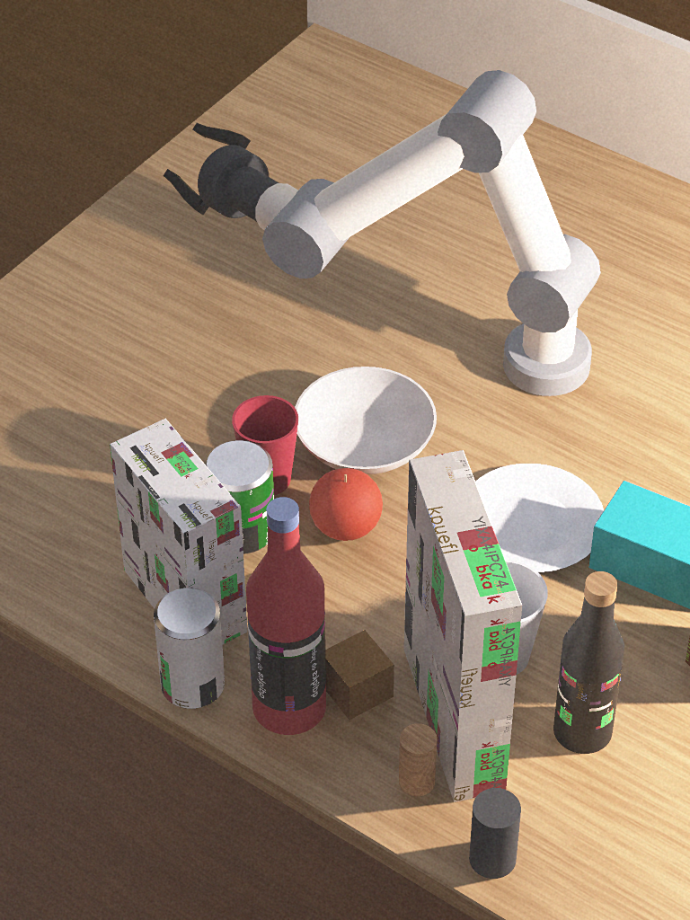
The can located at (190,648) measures 0.06 meters across.
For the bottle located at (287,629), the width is 0.07 meters.
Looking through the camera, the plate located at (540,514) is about 2.45 meters away.
